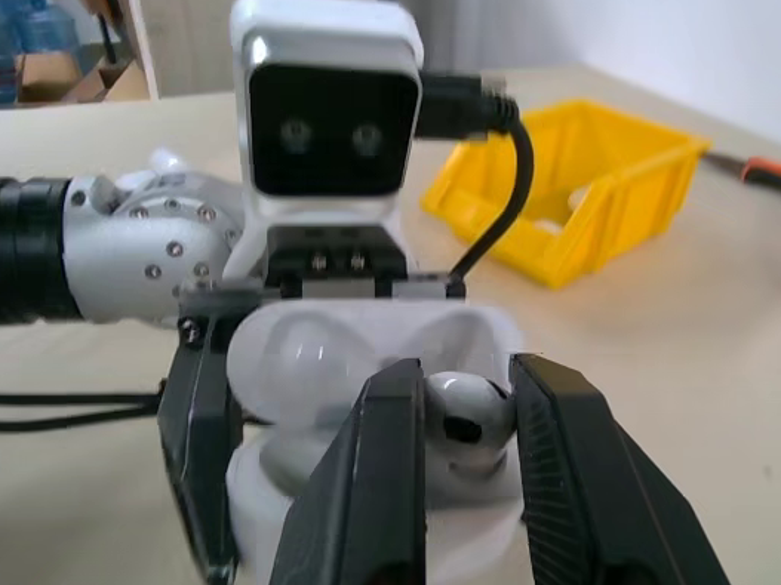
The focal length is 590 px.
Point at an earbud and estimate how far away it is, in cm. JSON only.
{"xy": [470, 412], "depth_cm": 9.5}
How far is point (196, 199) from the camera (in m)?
0.216
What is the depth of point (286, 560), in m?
0.061
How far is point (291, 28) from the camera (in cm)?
13.3
